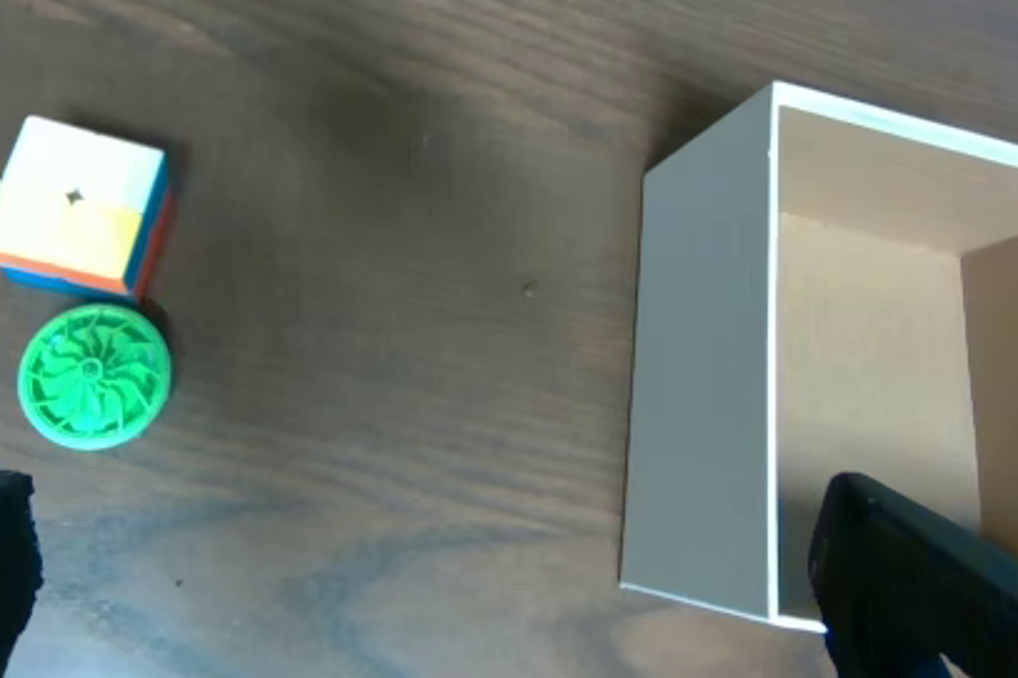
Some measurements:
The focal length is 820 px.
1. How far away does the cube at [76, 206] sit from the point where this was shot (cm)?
27.9 cm
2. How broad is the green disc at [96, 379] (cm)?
5.2 cm
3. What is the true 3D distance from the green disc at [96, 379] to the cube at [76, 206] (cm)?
6.2 cm
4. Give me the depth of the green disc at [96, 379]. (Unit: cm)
28.7 cm
